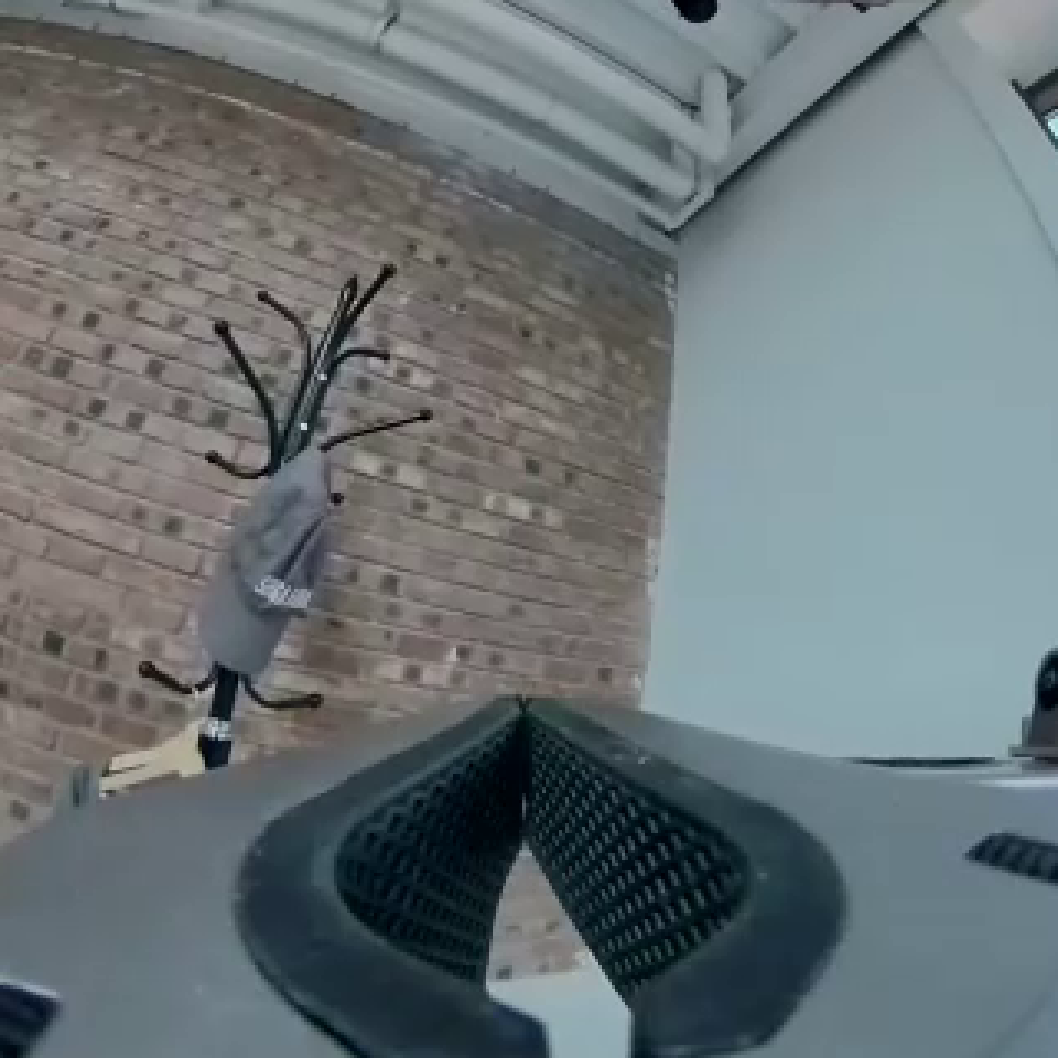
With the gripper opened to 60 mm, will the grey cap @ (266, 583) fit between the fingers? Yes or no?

No.

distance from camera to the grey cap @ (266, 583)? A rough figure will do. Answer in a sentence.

From where the picture was taken, the grey cap @ (266, 583) is about 54 cm away.

